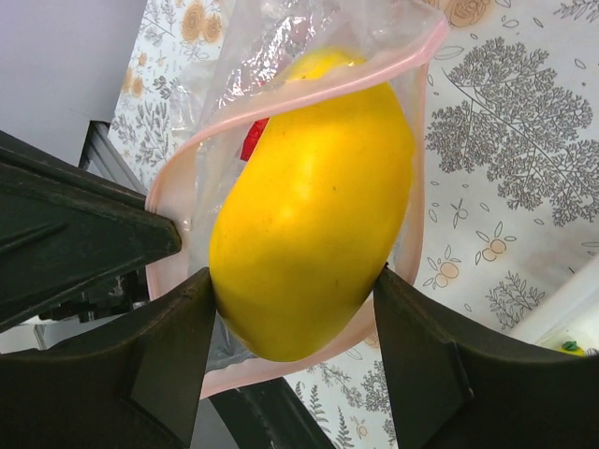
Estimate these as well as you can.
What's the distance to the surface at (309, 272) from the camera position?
0.114 m
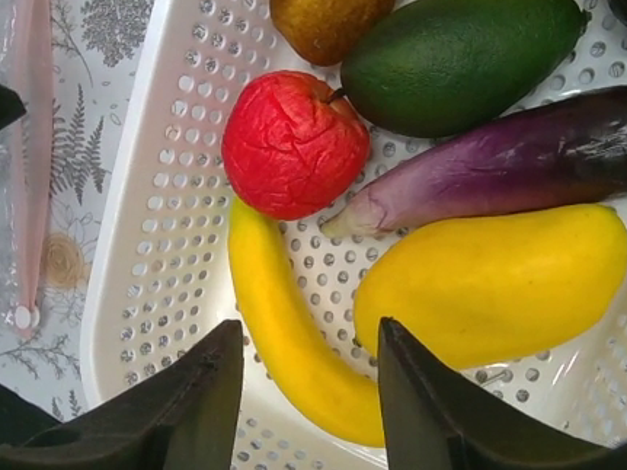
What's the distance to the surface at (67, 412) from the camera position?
0.403 m
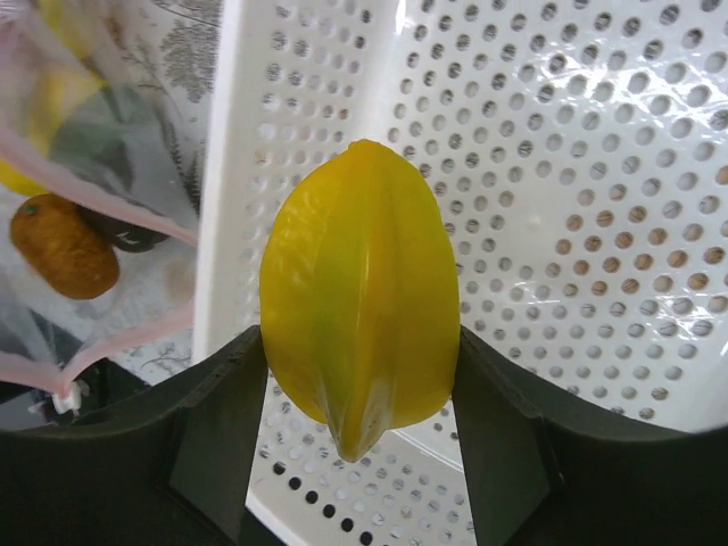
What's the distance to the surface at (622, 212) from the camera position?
0.188 m
